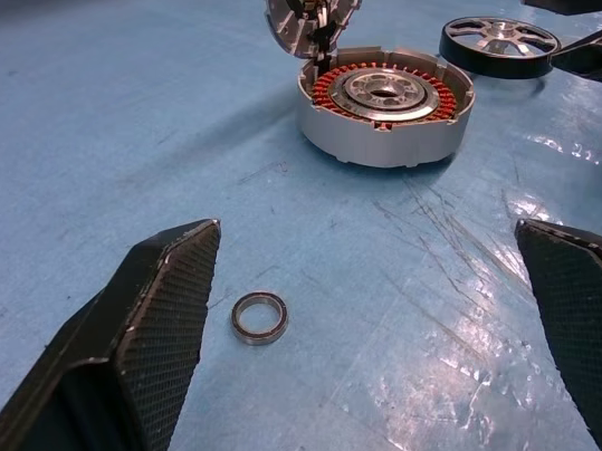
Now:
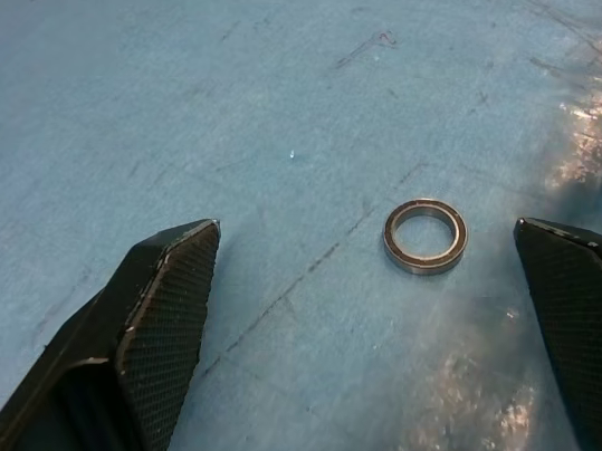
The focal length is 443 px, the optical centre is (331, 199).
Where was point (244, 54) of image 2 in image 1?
[172, 158]
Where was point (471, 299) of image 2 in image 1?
[278, 365]
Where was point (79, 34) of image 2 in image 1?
[44, 113]
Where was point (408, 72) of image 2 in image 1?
[288, 196]
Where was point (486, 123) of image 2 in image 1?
[328, 244]
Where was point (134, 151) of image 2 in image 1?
[66, 221]
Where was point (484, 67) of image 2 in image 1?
[341, 202]
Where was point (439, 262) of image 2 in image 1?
[263, 337]
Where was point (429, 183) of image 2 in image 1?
[276, 281]
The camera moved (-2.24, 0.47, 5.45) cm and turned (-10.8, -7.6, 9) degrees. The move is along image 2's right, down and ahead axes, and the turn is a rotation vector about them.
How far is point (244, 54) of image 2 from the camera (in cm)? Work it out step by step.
Same point in image 1: (172, 158)
Lens distortion: small
Without the rotation = (172, 158) rotated by (10.8, 7.6, -9) degrees = (221, 96)
Disparity in y = 96 - 54 = 42 px
Pixels from centre = 96 - 199 = -103 px
Depth = (focal length × move down - pixels from centre × move ahead) / disparity = (443 × 0.47 - (-103) × 5.45) / 42 = (208.21 - (-561.35)) / 42 = 769.56 / 42 = 18.3 cm
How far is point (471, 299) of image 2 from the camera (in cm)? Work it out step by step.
Same point in image 1: (278, 365)
Lens distortion: small
Without the rotation = (278, 365) rotated by (10.8, 7.6, -9) degrees = (357, 276)
Disparity in x = 357 - 471 = -114 px
Pixels from centre = 357 - 331 = 26 px
Depth = (focal length × move right - pixels from centre × move ahead) / disparity = (443 × (-2.24) - 26 × 5.45) / (-114) = (-992.32 - 141.7) / (-114) = -1134.02 / (-114) = 9.9 cm
